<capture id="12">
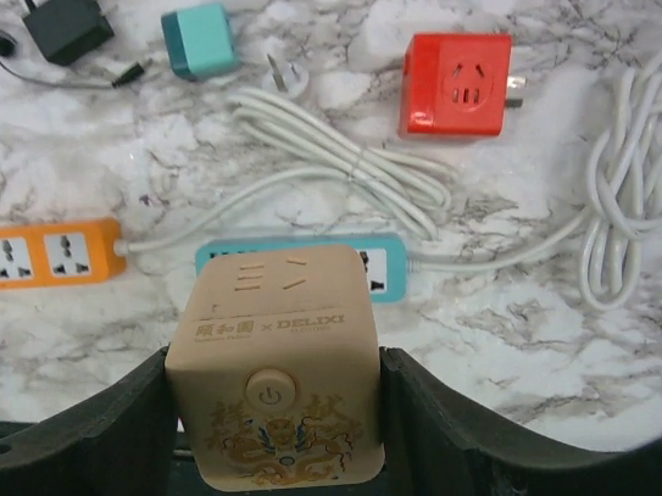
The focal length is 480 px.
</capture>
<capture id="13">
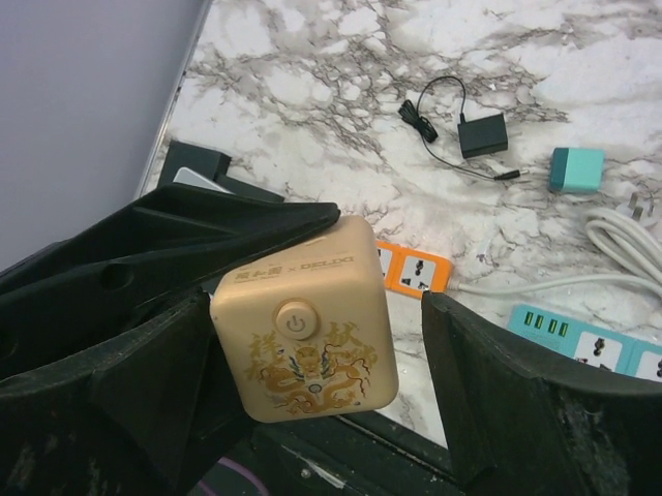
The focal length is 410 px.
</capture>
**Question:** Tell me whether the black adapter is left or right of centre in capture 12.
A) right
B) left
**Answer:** B) left

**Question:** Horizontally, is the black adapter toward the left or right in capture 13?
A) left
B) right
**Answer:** B) right

